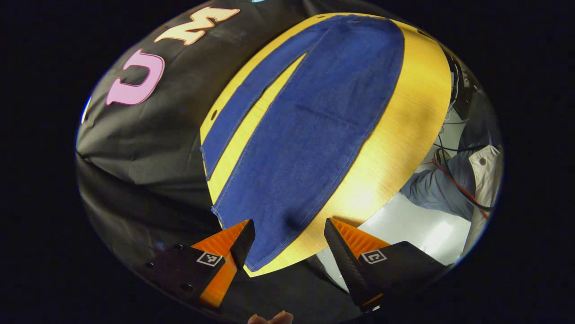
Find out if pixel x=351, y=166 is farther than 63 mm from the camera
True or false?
true
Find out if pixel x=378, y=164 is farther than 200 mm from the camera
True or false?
false
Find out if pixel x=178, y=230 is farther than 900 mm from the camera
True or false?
false
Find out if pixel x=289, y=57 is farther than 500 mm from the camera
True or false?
false
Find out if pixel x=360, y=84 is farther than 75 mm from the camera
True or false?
true
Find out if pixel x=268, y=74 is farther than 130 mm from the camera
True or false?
true
